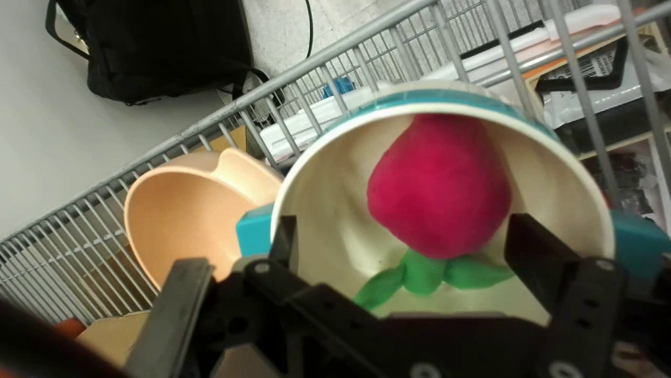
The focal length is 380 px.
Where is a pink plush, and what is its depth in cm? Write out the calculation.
Location: (439, 188)
Opposite edges: (400, 240), (487, 136)
Span in the image = sqrt((487 - 400)^2 + (240 - 136)^2) = 136 px
Real span ≈ 5.8 cm
Depth = focal length * real span / span in the image = 380 * 5.8 / 136 = 16.2 cm
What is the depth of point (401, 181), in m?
0.157
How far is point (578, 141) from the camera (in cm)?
50.2
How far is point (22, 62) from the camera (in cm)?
69.4
